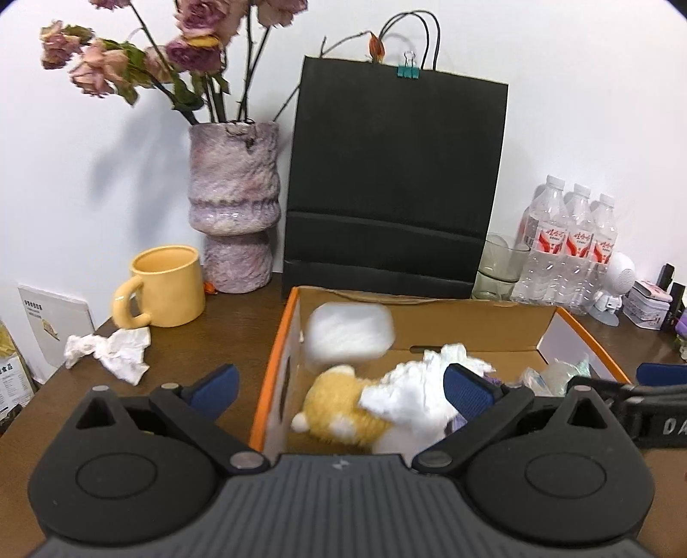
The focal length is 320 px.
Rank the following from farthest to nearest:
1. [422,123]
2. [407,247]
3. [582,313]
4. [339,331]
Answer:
1. [582,313]
2. [407,247]
3. [422,123]
4. [339,331]

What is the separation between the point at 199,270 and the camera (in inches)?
15.07

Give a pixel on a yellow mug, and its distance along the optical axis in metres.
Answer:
(160, 285), 0.333 metres

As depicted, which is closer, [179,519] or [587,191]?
[179,519]

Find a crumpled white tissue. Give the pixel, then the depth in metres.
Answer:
[416, 386], 0.194 metres

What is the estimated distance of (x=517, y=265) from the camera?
1.419 feet

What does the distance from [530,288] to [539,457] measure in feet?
1.643

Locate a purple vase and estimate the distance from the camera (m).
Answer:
[234, 214], 0.385 m

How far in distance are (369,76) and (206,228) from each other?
280mm

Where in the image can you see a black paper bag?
[395,184]

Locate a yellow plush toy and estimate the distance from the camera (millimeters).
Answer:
(338,412), 220 millimeters

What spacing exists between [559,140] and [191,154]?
0.565 meters

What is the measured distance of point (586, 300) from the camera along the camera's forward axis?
0.480 meters

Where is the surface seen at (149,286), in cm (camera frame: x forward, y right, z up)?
(32.9, -22.4, 0.2)

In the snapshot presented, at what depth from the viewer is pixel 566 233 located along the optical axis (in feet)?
1.386

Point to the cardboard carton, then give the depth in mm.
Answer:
(275,356), 227 mm

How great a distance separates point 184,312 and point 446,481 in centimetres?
38.0

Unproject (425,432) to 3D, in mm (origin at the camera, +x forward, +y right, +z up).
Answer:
(187, 54, -92)

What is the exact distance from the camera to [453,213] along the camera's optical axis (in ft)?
1.209

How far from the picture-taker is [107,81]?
221 mm

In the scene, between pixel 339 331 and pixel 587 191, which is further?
pixel 587 191

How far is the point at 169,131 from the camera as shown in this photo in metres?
0.456

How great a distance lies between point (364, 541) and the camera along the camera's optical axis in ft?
0.126
